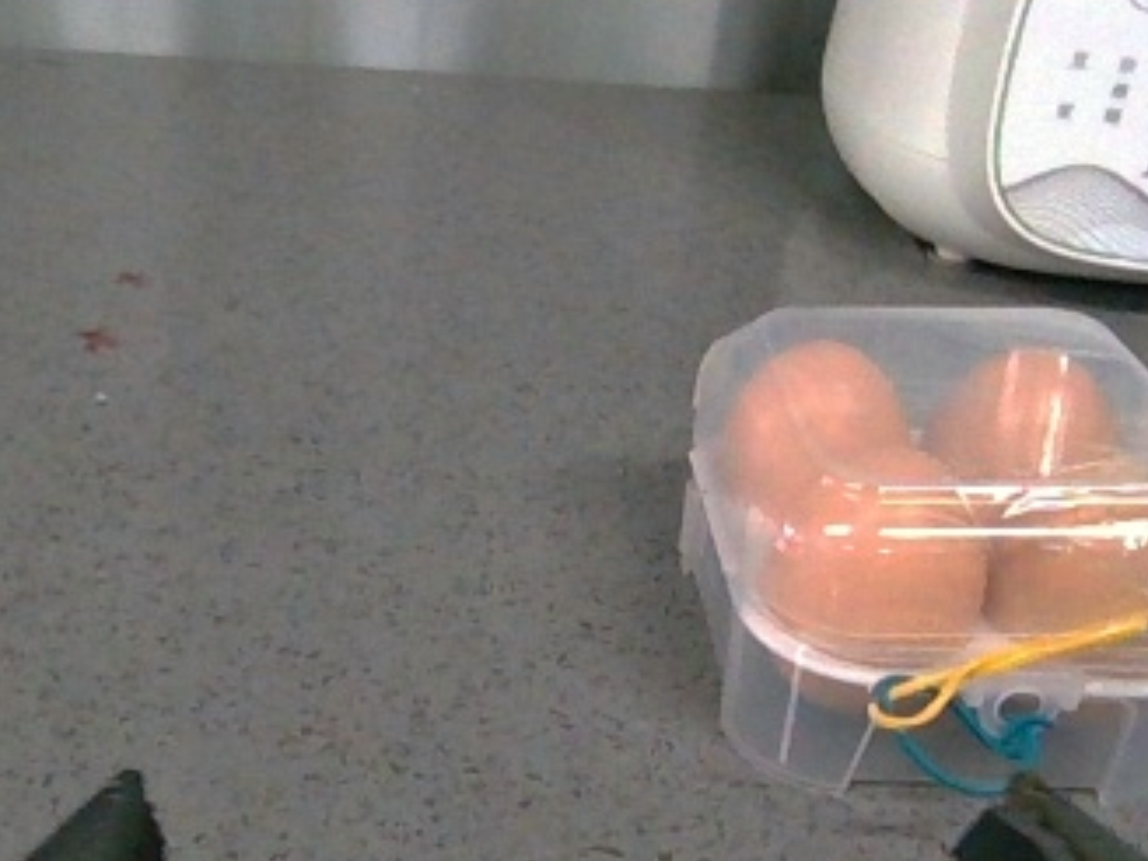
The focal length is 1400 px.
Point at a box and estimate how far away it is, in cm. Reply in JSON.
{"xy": [929, 488], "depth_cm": 26.0}
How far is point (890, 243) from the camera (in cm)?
54.7
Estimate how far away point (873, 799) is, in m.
0.276
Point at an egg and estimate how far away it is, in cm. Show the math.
Location: (873, 568)
Edge pixels: (839, 651), (935, 460)
Apparent size = √((935 − 839)² + (651 − 460)²) = 214 px
Real size ≈ 4.2 cm
Distance = focal length × real size / apparent size = 1400 × 4.2 / 214 = 27.5 cm
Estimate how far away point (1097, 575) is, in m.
0.258
